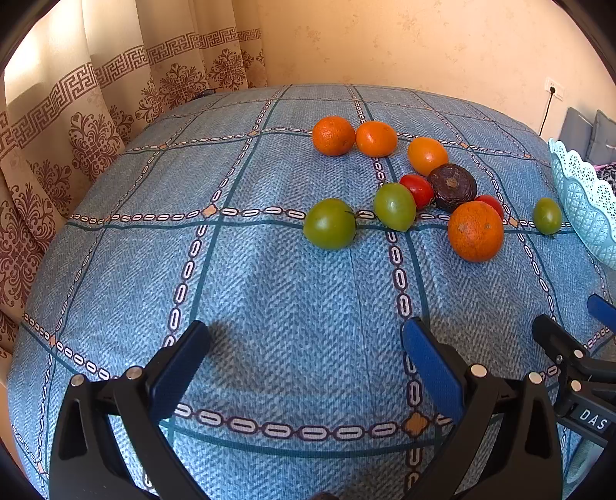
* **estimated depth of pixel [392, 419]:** 3.2 inches
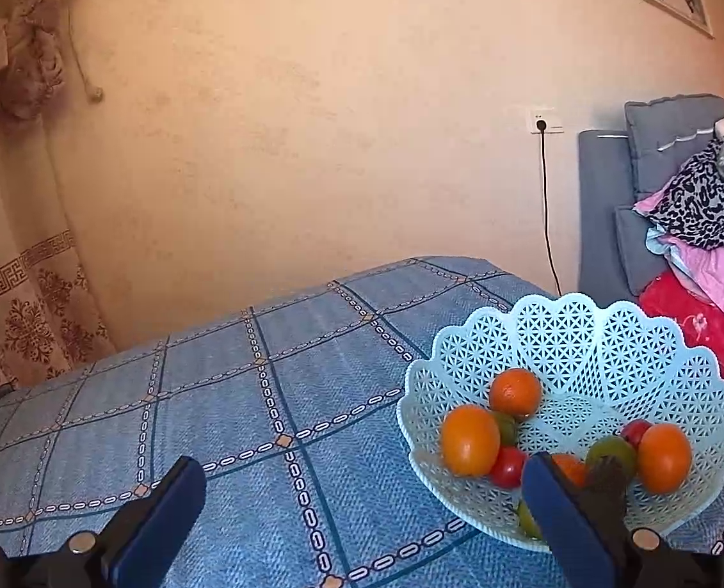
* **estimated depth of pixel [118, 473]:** 10.2 inches
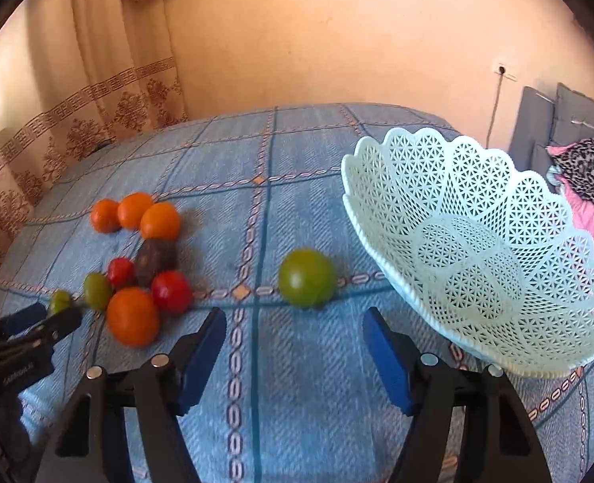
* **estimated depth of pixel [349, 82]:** 33.3 inches
